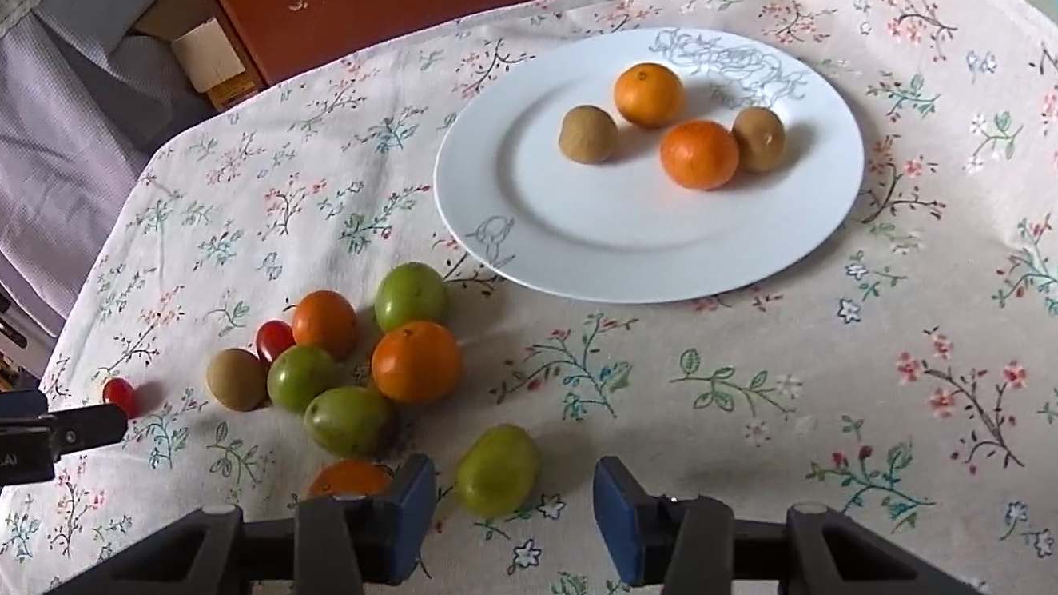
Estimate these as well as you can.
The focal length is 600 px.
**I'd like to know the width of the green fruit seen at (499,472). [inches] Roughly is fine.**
1 inch

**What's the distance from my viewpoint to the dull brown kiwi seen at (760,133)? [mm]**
227 millimetres

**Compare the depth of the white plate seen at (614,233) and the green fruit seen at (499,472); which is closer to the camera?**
The green fruit

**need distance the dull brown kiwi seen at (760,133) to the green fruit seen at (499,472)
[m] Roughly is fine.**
0.17 metres

